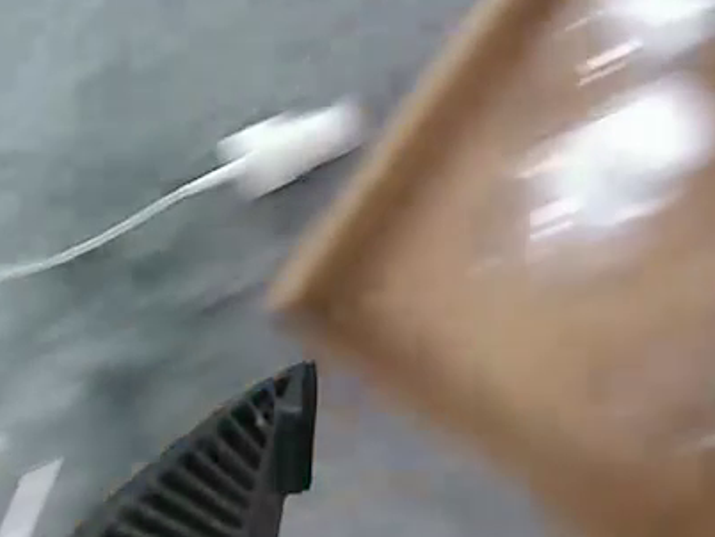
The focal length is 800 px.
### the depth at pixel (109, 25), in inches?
The depth is 14.5 inches.

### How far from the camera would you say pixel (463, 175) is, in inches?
Approximately 14.0 inches.

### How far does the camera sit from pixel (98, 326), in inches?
About 13.2 inches.

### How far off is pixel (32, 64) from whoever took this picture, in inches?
14.2 inches, roughly.

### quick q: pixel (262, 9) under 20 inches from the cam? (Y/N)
Y

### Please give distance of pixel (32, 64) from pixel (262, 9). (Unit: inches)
It's about 4.1 inches.

